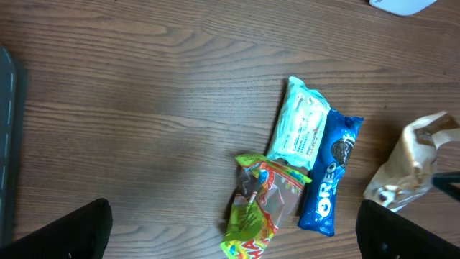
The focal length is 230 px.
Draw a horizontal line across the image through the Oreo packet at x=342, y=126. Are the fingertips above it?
No.
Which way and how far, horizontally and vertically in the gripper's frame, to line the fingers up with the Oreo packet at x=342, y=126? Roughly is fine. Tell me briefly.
It's 16 cm to the right and 7 cm down.
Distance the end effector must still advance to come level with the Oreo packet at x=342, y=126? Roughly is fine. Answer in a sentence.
The forward offset of the Oreo packet at x=342, y=126 from the gripper's fingertips along the gripper's axis is 24 cm.
